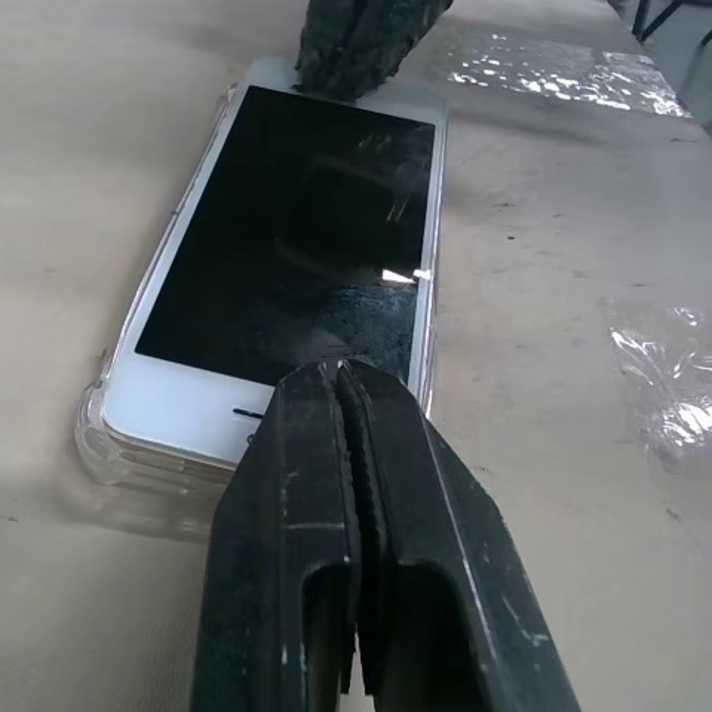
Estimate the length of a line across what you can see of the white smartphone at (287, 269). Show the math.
Real span ≈ 5.9 cm
Endpoints: (163, 245), (433, 299)
Span in pixels = √((433 − 163)² + (299 − 245)²) = 275 px
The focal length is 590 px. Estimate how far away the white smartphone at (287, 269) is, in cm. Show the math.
Distance from the camera = focal length × real span ÷ span in pixels = 590 × 5.9 ÷ 275 = 12.7 cm
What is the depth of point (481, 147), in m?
0.177
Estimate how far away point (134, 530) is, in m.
0.095
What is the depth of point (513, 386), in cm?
12.3
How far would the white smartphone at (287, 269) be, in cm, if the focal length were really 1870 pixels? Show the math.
Distance from the camera = focal length × real span ÷ span in pixels = 1870 × 5.9 ÷ 275 = 40.1 cm
